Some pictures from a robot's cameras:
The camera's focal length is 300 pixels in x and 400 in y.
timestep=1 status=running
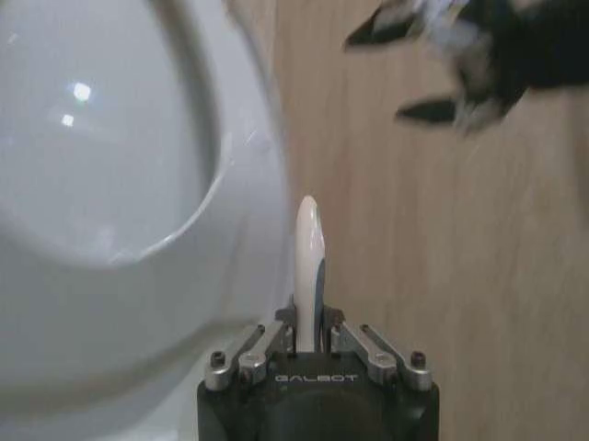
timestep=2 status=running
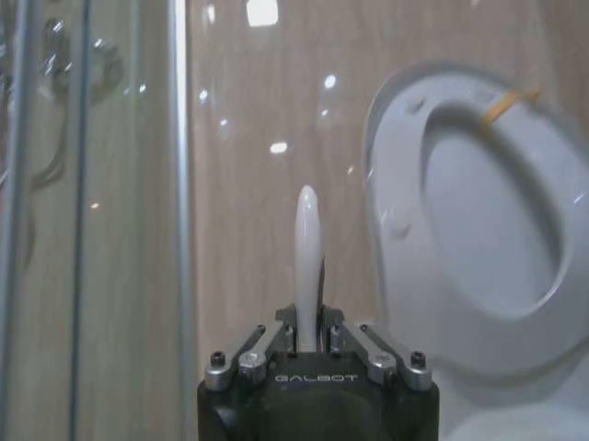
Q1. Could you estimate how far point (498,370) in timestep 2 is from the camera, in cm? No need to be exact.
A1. Roughly 42 cm from the viewpoint.

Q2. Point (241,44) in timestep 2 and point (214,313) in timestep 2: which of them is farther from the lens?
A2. Looks like point (241,44) in timestep 2.

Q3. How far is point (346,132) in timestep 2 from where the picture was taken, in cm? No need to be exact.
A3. 84 cm from the camera.

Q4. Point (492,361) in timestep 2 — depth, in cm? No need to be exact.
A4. I'd estimate 42 cm.

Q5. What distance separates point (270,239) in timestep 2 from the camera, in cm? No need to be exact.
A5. Close to 79 cm.

